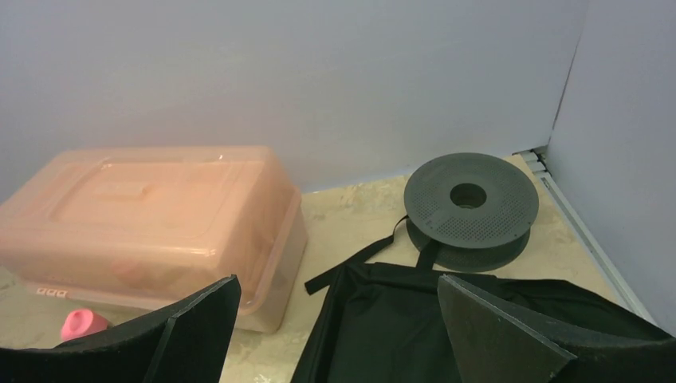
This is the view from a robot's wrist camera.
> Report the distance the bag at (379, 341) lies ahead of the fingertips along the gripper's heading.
9.4 cm.
